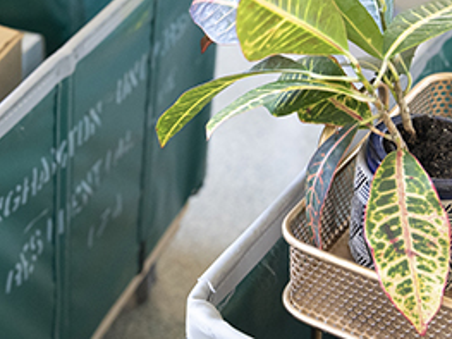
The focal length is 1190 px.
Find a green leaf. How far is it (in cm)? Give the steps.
Position in the image: (408, 238)
Endpoints: (396, 152), (423, 332)
Span in the image = √((423 - 396)² + (332 - 152)²) = 182 px
True span ≈ 15.5 cm
Depth = focal length × true span / span in the image = 1190 × 15.5 / 182 = 101.3 cm
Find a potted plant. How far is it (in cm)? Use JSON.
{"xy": [342, 85], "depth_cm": 108.4}
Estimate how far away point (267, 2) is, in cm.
99.6
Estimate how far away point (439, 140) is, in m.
1.116
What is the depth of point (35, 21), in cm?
235.3
